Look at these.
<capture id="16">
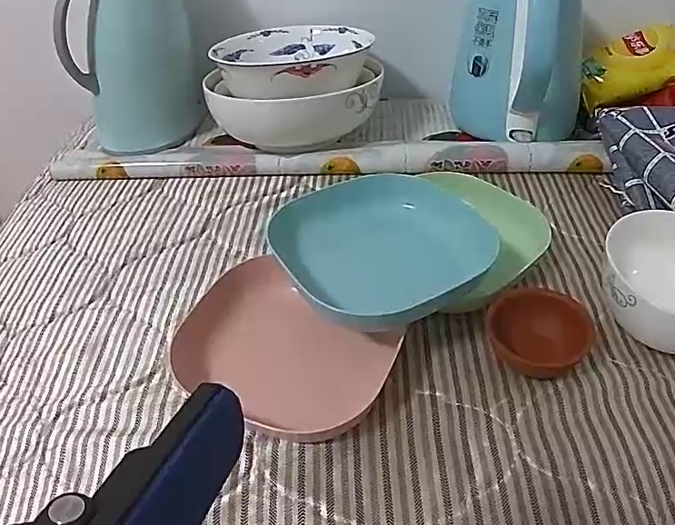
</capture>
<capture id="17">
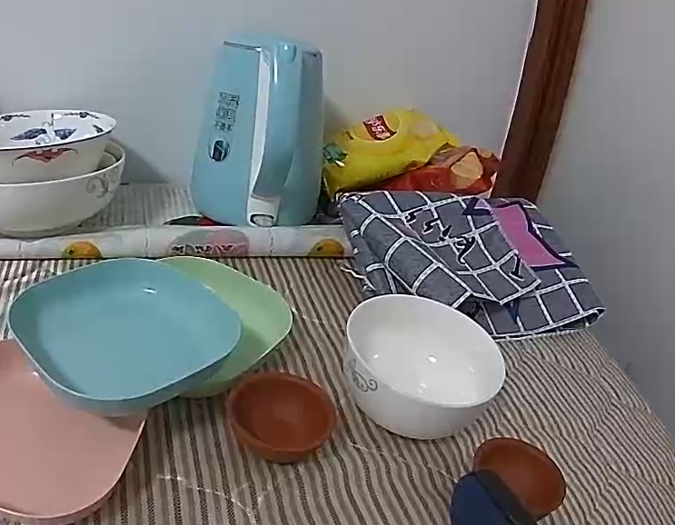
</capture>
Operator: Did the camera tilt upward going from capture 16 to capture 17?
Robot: yes
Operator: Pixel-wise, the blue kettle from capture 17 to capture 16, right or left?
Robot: right
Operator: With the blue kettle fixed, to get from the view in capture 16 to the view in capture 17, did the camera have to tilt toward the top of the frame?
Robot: yes
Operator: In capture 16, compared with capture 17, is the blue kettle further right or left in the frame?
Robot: right
